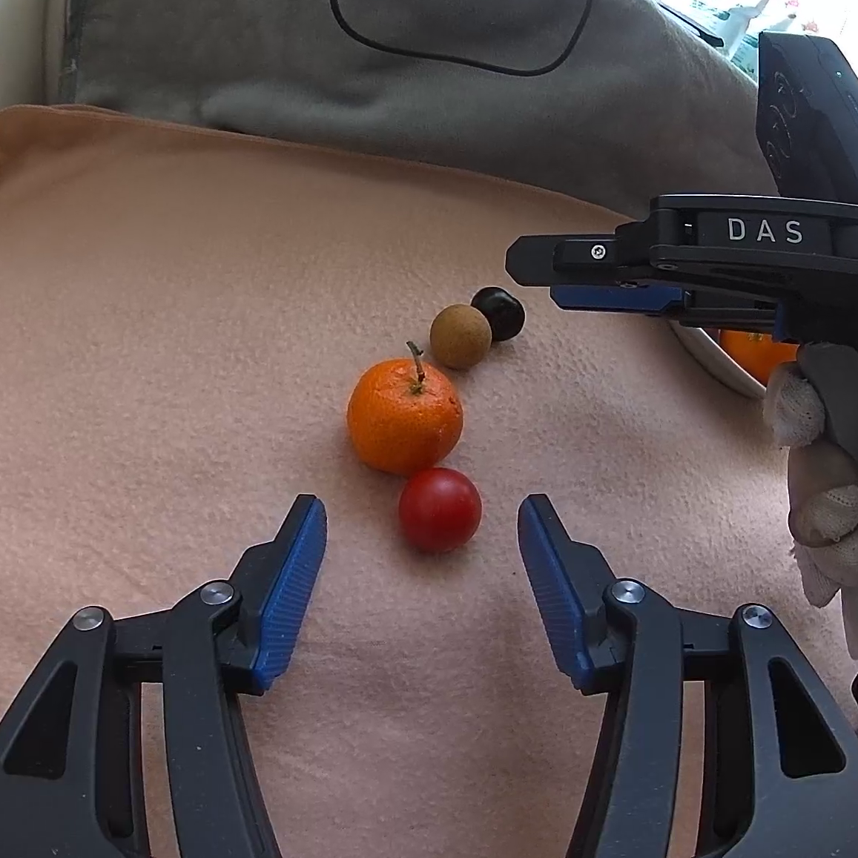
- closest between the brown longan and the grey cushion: the brown longan
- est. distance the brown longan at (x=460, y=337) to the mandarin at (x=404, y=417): 5 centimetres
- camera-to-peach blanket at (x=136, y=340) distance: 15 centimetres
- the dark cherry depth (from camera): 19 centimetres
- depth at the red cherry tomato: 12 centimetres
